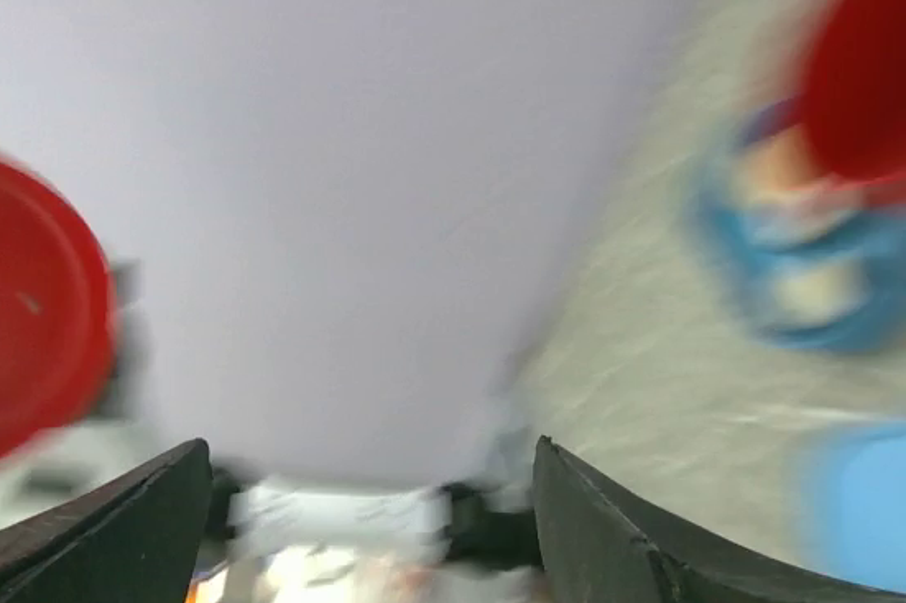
closest to end effector among the red round lid at (852, 102) and the blue lid at (857, 472)	the red round lid
